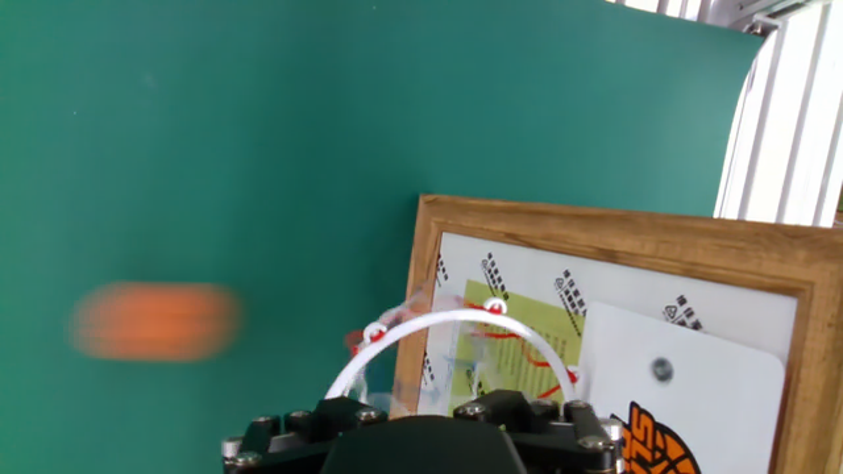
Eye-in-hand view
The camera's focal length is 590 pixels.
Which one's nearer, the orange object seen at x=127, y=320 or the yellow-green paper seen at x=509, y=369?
the yellow-green paper
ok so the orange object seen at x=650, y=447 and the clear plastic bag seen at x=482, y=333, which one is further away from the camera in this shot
the clear plastic bag
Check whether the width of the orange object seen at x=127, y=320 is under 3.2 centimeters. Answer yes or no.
no
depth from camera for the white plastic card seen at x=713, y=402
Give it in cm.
~27.2 centimeters
